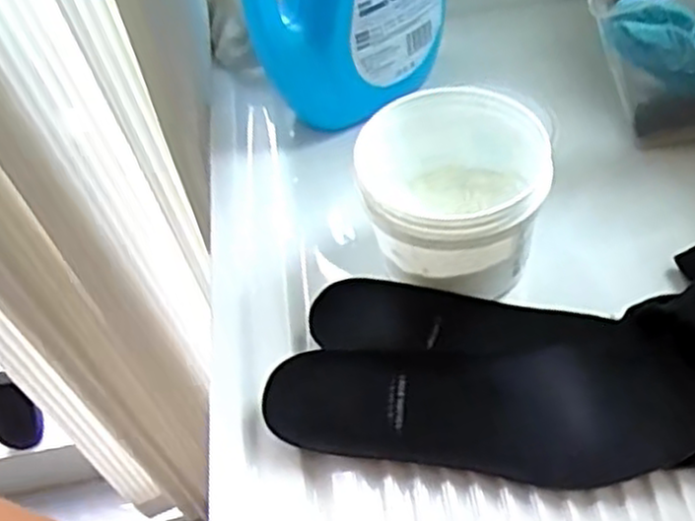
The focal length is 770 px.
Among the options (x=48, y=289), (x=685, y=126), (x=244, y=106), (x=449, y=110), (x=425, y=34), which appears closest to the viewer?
(x=449, y=110)

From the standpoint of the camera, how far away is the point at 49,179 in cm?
83.3

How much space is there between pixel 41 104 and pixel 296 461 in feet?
1.57

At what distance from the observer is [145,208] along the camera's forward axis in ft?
2.77

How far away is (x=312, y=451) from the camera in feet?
1.49

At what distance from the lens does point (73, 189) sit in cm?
84.0

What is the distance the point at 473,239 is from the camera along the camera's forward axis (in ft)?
1.51

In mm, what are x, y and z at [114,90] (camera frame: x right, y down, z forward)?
(-206, -152, 746)

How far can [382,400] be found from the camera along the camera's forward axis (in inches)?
18.07

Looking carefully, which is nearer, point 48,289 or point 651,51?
point 651,51

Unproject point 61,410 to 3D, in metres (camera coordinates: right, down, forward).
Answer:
(-0.367, 0.198, 1.037)

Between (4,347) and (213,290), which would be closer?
(213,290)

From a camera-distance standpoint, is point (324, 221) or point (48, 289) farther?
point (48, 289)

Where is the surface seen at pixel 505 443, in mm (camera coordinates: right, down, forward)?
(93, 108, 434)

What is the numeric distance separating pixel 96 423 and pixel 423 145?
27.14 inches

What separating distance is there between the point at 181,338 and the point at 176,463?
0.23 meters

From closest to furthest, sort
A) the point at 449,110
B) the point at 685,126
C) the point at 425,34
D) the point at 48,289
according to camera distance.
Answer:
1. the point at 449,110
2. the point at 685,126
3. the point at 425,34
4. the point at 48,289

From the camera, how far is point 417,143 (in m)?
0.55

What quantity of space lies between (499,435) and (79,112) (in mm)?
540

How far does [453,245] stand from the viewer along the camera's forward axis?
46.3 cm

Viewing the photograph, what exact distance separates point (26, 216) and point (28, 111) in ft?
0.37

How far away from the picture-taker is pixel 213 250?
2.624ft

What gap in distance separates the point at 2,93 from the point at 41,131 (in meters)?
0.06
